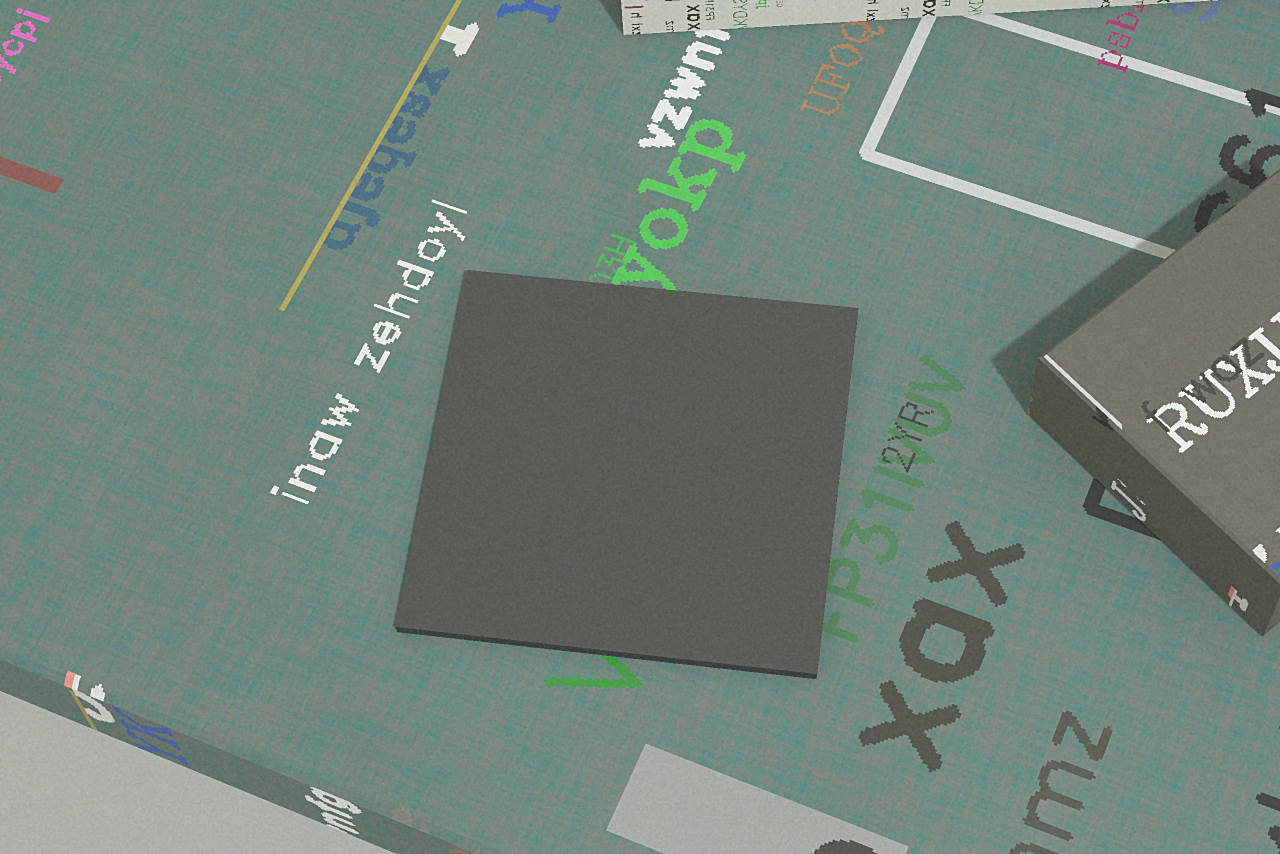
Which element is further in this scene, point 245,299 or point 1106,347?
point 245,299

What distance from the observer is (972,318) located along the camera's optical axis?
609 millimetres

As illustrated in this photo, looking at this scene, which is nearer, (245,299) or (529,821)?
(529,821)

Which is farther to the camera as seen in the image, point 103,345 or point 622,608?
point 103,345

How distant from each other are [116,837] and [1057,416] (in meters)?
1.067

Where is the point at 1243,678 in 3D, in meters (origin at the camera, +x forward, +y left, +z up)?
(0.562, -0.134, -0.056)

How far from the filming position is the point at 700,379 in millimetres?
600

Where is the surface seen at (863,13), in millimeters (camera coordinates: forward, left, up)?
(649, -57, 106)

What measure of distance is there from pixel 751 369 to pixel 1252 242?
119 mm

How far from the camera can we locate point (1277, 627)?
0.568m

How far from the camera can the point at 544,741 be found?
0.562 metres

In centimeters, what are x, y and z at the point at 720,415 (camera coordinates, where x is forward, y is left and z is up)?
(59.6, -1.9, 0.3)

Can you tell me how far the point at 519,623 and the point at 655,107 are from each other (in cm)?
14.6

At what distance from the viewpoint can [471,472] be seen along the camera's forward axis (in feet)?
1.939

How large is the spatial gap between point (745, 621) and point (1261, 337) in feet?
0.435

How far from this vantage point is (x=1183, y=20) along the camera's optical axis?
64.8 centimetres

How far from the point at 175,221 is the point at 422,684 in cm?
14.2

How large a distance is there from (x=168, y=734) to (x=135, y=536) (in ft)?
0.158

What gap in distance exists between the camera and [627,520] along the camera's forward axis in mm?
583

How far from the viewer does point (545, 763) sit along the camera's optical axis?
55.9 centimetres

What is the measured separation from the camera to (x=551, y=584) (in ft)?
1.891
